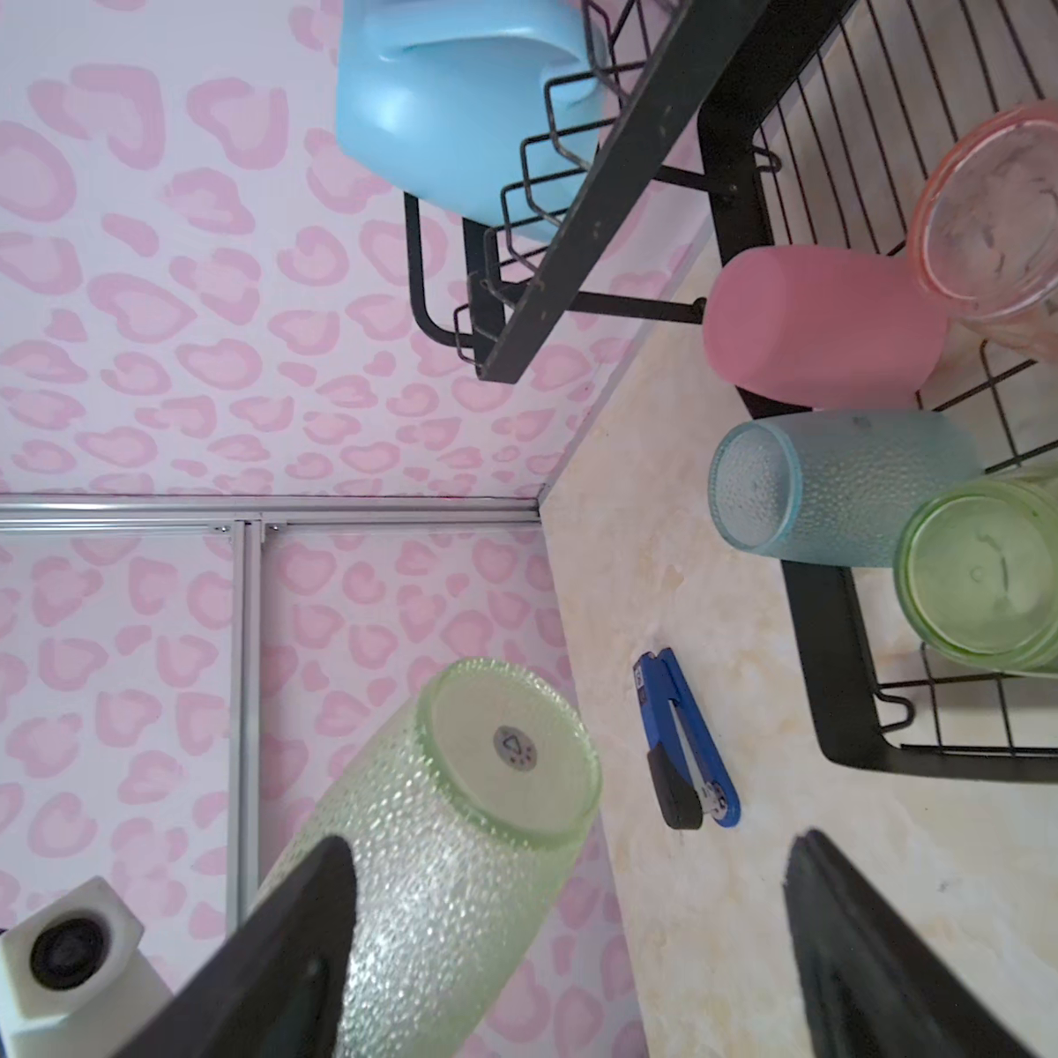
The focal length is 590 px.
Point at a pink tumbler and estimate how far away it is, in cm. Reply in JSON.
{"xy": [820, 329], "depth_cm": 27.2}
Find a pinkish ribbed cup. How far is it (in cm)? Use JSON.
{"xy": [1051, 212], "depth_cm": 18.4}
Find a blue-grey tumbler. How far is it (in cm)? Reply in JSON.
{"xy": [841, 488], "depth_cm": 25.3}
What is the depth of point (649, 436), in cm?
60.5
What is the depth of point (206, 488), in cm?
73.9
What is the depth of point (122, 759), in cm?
63.3
